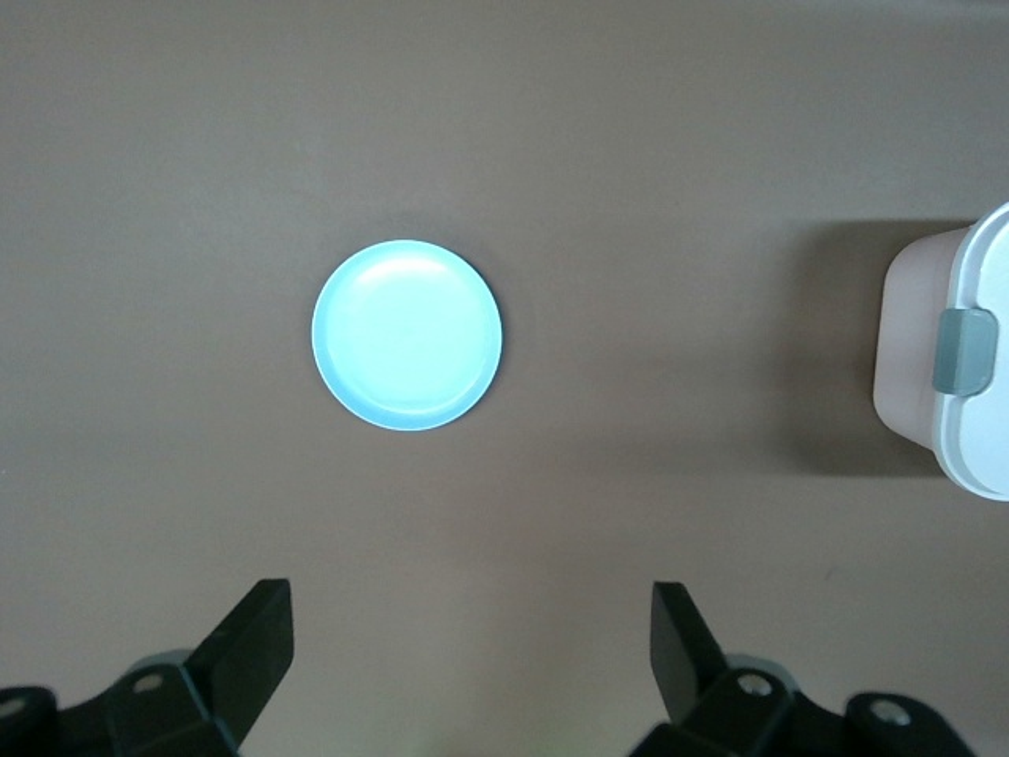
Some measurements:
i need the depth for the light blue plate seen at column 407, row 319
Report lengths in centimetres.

about 60.6 cm

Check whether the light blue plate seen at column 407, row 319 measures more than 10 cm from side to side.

yes

